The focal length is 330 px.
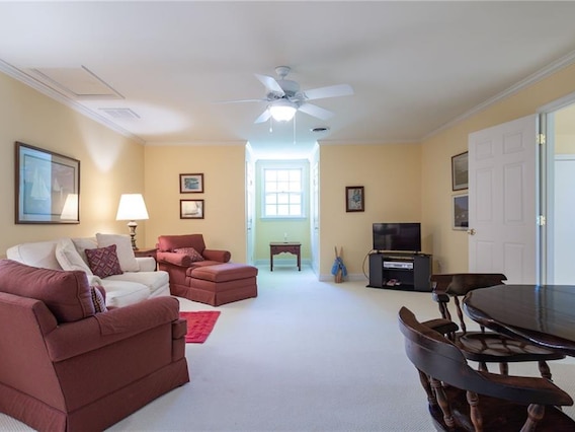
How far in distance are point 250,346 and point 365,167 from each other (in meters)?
4.08

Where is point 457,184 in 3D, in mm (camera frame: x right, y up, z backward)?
(2406, 454, -4771)

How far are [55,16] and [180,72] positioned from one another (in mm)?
1041

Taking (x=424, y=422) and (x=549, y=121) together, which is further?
(x=549, y=121)

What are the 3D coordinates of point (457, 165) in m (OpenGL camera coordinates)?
(2.42, 0.72, -4.79)

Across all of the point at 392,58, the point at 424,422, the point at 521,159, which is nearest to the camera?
the point at 424,422

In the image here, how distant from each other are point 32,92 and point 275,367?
346cm

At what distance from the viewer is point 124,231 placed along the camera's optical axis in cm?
507

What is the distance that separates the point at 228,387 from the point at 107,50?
2.72 meters

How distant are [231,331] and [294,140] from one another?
3.62 m

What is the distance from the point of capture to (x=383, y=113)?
14.4ft

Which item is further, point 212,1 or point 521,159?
point 521,159

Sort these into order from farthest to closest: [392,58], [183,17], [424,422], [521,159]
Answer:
1. [521,159]
2. [392,58]
3. [183,17]
4. [424,422]

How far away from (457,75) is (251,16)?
7.10 ft

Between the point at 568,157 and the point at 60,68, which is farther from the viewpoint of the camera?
the point at 568,157

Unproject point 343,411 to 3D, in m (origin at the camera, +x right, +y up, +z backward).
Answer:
(0.33, -1.14, -1.94)

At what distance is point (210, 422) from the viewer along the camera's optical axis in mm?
1817

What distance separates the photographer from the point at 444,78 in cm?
332

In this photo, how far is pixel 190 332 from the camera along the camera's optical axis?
3206mm

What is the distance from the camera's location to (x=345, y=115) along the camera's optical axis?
4423mm

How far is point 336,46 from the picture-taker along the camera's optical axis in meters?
2.60

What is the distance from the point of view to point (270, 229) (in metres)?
7.77

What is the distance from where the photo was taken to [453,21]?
2.33m
